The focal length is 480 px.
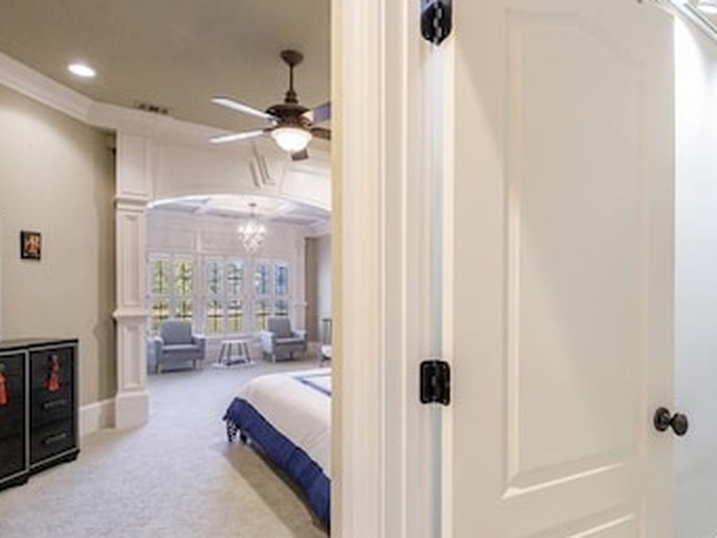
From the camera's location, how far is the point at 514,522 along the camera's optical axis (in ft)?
3.17

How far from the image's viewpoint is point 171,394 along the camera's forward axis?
6.33m

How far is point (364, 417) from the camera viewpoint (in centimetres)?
92

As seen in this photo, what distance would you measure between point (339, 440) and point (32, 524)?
8.32ft

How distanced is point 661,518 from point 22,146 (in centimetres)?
462

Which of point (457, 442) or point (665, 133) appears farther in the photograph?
point (665, 133)

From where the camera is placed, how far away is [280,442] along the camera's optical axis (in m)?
2.96

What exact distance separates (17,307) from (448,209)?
4019 millimetres

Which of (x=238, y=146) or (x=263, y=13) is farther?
(x=238, y=146)

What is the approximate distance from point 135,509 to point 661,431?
2.79 metres

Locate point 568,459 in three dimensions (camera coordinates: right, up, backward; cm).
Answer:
(49, -44, -104)

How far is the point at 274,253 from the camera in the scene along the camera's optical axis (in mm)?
10343

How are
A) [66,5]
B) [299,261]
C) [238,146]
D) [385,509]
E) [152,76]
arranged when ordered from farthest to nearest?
[299,261] → [238,146] → [152,76] → [66,5] → [385,509]

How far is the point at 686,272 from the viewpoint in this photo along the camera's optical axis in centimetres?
181

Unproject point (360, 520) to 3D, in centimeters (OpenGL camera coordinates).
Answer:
(1, -51, -93)

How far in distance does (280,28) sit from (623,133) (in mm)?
2538

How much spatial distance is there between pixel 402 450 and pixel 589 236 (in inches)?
26.5

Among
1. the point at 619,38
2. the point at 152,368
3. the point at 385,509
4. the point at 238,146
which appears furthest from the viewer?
the point at 152,368

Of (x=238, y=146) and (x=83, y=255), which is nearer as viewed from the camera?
(x=83, y=255)

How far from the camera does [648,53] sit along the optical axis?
4.21 feet

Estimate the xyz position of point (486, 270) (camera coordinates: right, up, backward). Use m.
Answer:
(0.27, -0.01, -0.96)

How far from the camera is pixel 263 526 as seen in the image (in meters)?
2.51

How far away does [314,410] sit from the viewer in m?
2.75
